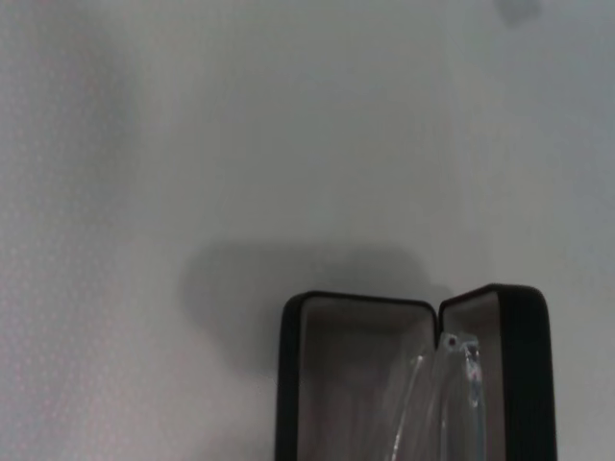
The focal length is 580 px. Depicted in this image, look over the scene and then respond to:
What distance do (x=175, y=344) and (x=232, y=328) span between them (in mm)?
23

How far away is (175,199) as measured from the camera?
22.4 cm

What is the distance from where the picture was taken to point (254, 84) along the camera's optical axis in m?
0.250

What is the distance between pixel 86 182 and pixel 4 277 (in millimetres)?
42

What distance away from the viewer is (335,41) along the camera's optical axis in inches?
10.82

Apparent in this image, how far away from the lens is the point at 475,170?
302mm

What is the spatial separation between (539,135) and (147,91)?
0.219 m

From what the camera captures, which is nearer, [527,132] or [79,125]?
[79,125]

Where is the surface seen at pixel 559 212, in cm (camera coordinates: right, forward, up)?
(13.7, 32.8, 1.1)

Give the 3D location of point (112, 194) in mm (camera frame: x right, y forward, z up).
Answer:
(-73, 214, 14)

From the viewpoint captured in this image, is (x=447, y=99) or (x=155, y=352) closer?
(x=155, y=352)

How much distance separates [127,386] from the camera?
205 millimetres

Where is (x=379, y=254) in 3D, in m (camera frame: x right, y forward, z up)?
(0.030, 0.264, -0.010)

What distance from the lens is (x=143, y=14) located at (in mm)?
232

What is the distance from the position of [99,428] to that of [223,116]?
127 mm

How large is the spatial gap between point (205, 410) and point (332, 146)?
4.91 inches

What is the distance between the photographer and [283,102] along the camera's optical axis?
0.837 ft

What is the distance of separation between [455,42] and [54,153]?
0.211 metres

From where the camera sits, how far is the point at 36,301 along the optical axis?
19.7 cm

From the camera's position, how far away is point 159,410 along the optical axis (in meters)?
0.209
